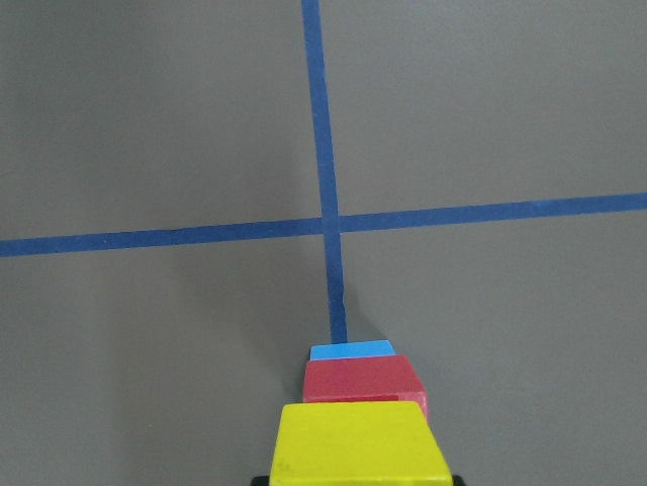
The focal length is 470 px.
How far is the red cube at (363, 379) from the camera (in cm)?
22.5
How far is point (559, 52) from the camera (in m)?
0.272
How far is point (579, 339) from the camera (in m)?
0.287
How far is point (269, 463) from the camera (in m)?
0.295
